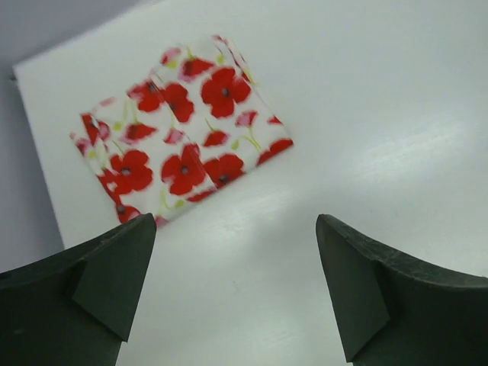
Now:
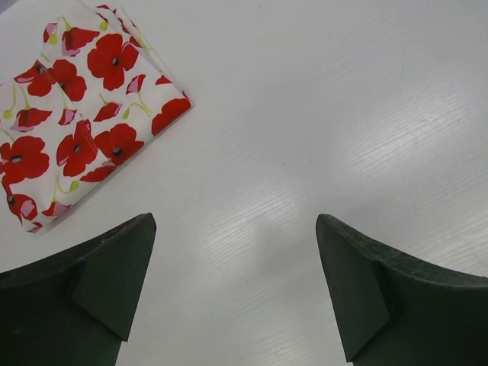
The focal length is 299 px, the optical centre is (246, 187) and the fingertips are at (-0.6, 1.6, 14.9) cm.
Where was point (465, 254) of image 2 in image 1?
out of view
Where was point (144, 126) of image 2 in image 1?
[251, 159]
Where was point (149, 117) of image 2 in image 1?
[258, 152]
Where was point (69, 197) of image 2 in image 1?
[171, 213]
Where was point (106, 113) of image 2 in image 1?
[213, 140]
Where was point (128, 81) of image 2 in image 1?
[238, 114]
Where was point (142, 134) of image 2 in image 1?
[248, 166]
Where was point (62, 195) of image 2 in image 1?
[167, 211]
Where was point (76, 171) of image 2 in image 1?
[183, 191]
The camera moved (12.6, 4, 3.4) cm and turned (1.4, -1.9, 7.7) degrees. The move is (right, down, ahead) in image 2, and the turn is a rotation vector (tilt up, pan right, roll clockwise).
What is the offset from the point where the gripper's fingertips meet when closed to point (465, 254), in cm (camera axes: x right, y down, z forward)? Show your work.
In image 1: out of view, so can't triangulate
Depth by eye ~ 27.3 cm
Right of the camera ~ 20.3 cm
Down from the camera ~ 6.2 cm
From the fingertips = (right, down, depth) - fingertips = (20.3, 6.2, 27.3) - (-0.6, 1.6, 14.9) = (20.9, 4.6, 12.4) cm
Between the fingers? no
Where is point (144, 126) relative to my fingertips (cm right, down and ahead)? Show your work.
In image 1: (251, 159)
Lens distortion: small
Without the rotation = (251, 159) rotated by (-1.4, 1.9, -7.7) degrees = (258, 165)
Disparity in x = 258 - 144 = 114 px
Pixels from centre = 258 - 246 = 12 px
Depth = (focal length * move right - pixels from centre * move ahead) / disparity = (299 * 12.6 - 12 * 3.4) / 114 = (3767.4 - 40.8) / 114 = 3726.6 / 114 = 32.7 cm
Right of the camera = (x - centre x) * depth / focal length = (144 - 246) * 32.7 / 299 = -11.2 cm
Down from the camera = (y - centre y) * depth / focal length = (126 - 187) * 32.7 / 299 = -6.7 cm
From the fingertips = (right, down, depth) - fingertips = (-11.2, -6.7, 32.7) - (-0.6, 1.6, 14.9) = (-10.6, -8.3, 17.8) cm
Between the fingers? no
